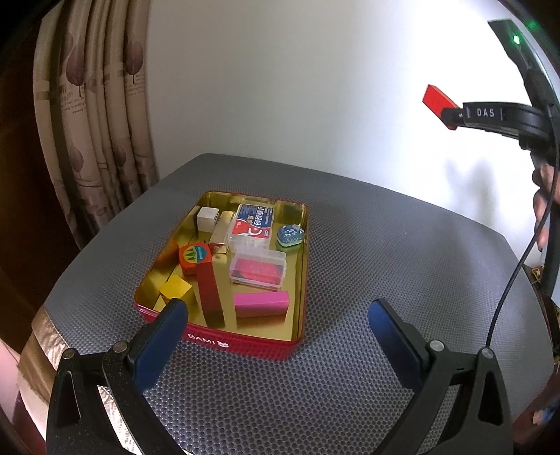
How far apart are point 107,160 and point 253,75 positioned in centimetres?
55.8

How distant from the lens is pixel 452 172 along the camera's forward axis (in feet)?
1.651

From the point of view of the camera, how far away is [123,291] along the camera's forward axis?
0.233 metres

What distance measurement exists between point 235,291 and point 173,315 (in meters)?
0.182

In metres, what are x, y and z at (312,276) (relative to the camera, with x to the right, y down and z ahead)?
(0.046, 0.057, 0.301)

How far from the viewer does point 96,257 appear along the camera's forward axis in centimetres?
26.5

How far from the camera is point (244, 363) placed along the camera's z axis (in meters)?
0.194

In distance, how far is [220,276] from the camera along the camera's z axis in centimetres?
27.8

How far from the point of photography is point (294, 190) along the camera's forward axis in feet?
1.605

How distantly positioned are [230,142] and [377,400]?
721mm

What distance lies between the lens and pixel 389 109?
0.459 m

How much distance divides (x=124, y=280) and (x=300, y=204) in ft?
0.991

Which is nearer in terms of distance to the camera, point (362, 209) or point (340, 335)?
point (340, 335)

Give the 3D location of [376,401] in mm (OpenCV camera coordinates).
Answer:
(104, 179, 164)

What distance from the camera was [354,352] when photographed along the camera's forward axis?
8.51 inches

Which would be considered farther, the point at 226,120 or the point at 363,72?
the point at 226,120

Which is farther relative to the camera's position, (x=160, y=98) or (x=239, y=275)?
(x=160, y=98)
